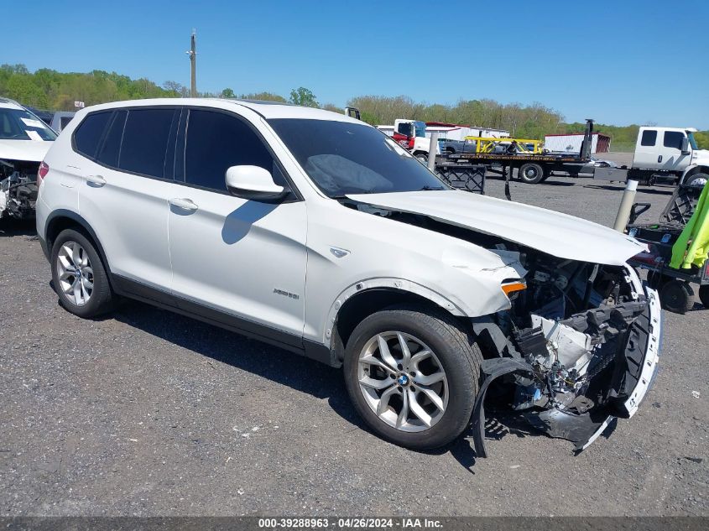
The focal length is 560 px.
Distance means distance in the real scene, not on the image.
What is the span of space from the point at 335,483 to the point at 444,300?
1.11 metres

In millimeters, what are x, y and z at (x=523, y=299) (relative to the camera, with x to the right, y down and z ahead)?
(1021, 203, 3363)

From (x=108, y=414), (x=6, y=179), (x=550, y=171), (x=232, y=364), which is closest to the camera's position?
(x=108, y=414)

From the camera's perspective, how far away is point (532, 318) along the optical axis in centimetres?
303

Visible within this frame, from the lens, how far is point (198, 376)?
3996 mm

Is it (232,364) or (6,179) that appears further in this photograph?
(6,179)

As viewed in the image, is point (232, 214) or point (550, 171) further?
point (550, 171)

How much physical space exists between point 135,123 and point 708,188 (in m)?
5.43

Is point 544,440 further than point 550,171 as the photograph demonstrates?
No

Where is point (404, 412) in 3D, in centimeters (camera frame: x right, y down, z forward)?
(28, 84, 318)

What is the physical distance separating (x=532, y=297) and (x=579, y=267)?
423 millimetres

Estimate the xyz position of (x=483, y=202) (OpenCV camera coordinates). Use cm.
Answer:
(92, -45, 397)

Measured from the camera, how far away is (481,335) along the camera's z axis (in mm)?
2965

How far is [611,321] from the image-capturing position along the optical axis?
10.3 ft

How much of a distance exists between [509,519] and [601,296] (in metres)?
1.86

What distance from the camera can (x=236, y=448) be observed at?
3.15 metres

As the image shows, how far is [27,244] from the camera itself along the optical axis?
779cm

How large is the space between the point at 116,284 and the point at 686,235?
5493mm

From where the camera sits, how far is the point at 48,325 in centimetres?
475

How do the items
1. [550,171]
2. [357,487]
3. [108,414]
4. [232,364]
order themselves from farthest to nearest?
[550,171]
[232,364]
[108,414]
[357,487]

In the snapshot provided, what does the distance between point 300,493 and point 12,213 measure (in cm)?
686

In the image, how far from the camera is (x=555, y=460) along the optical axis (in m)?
3.21

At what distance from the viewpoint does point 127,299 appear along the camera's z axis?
5031mm
